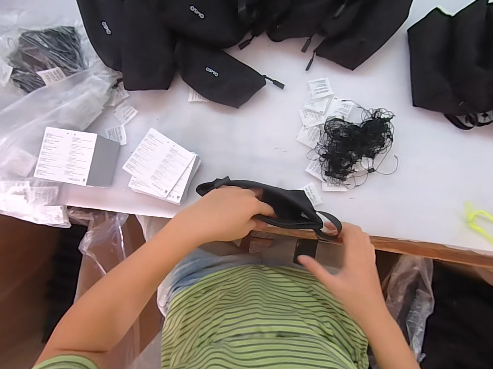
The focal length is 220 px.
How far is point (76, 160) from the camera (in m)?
0.38
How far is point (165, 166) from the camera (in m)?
0.39
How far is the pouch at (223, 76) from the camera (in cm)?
41.5
